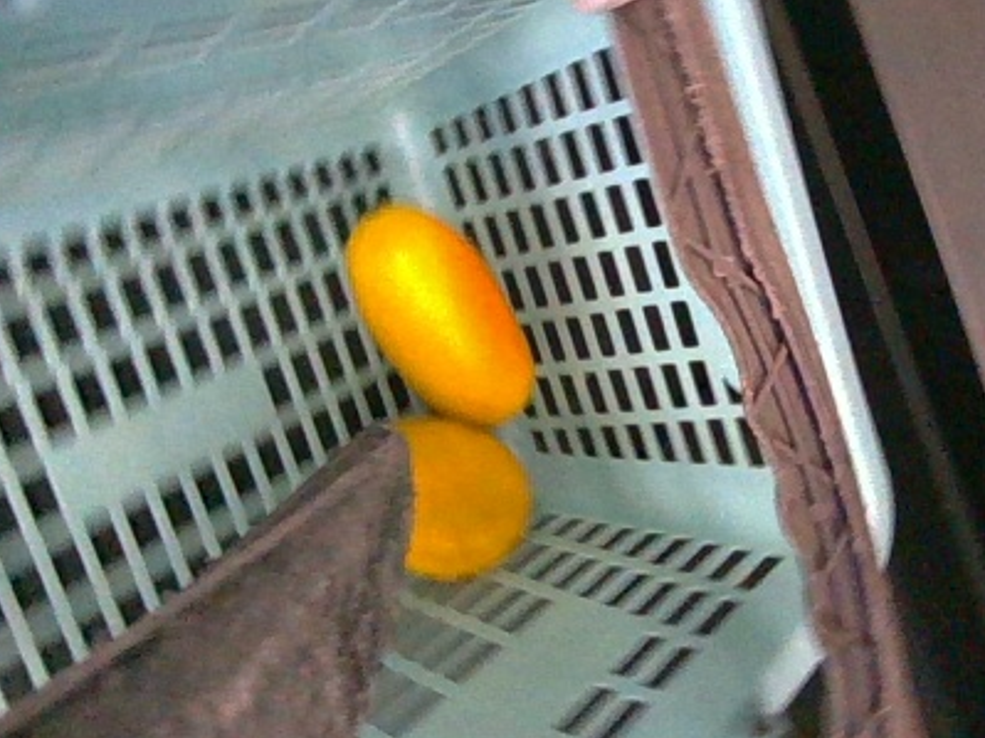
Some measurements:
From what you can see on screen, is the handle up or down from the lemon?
up
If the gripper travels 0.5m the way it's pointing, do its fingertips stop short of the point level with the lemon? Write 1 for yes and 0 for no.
0
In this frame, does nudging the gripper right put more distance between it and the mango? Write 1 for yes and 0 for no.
1
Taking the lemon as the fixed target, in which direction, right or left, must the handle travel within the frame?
left
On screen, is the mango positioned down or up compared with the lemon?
up
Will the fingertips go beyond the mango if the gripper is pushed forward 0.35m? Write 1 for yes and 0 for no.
1
